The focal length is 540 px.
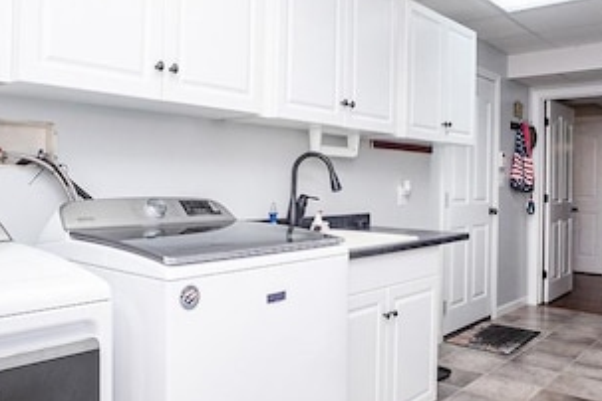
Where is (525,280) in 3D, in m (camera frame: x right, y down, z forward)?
(2.25, 0.80, 5.48)

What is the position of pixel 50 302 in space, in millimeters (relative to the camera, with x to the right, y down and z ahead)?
(-512, 207, 1108)

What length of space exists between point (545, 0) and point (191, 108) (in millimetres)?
2729

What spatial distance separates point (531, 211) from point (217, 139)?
403 centimetres

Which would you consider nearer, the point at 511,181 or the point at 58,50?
the point at 58,50

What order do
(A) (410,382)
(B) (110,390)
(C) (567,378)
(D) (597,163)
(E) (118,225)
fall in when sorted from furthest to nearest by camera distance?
(D) (597,163) → (C) (567,378) → (A) (410,382) → (E) (118,225) → (B) (110,390)

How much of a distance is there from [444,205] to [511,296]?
5.41 feet

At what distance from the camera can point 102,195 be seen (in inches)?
79.3

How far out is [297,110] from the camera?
230 centimetres

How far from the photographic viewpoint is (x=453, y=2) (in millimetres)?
3596

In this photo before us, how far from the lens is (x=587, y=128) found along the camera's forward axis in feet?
24.2

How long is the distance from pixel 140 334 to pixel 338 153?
5.91 ft

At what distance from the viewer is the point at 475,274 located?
15.2 feet

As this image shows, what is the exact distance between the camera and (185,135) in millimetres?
2317

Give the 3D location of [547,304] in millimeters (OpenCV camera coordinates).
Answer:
(2458, 1033, 5465)

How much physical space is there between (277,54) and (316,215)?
37.7 inches

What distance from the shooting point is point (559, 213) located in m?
5.78

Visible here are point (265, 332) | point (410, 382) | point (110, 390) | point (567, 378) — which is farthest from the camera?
point (567, 378)

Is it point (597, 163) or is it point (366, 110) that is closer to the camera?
point (366, 110)

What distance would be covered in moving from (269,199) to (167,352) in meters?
1.51

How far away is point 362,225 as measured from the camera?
3321 millimetres

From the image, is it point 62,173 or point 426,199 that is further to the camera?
point 426,199

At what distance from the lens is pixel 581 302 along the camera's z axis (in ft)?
18.4
